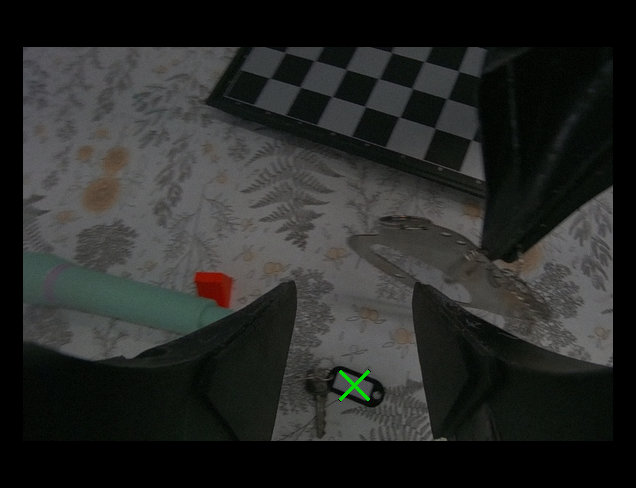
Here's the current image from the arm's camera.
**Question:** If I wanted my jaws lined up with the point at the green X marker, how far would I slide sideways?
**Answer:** 0.1 centimeters right

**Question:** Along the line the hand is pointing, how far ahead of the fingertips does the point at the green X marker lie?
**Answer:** 1.6 centimeters

